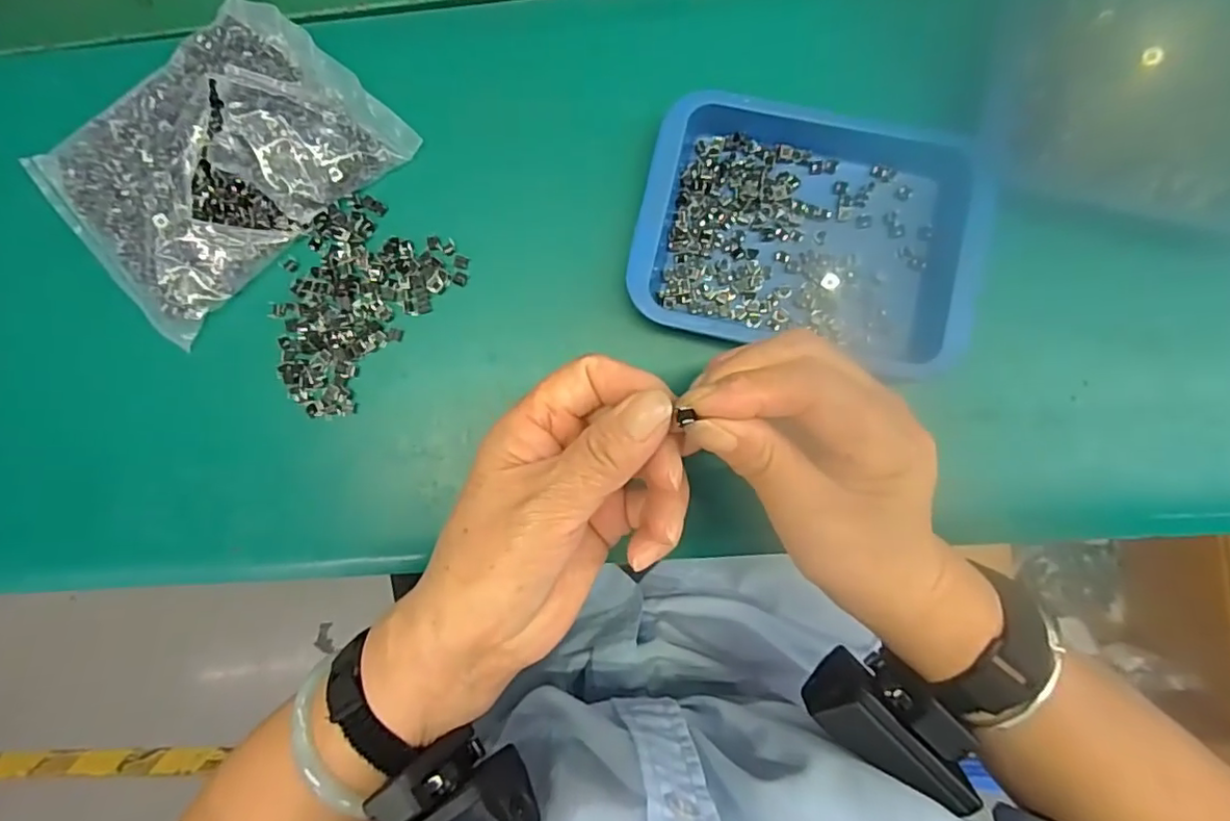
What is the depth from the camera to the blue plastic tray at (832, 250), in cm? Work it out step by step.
Opposite edges: (642, 196), (981, 269)
Physical span across the line of sight ≈ 17.0 cm
Apparent span = sqrt((981 - 642)^2 + (269 - 196)^2) = 347 px
Focal length ≈ 610 px
Distance = focal length * physical span / apparent span = 610 * 17.0 / 347 = 29.9 cm
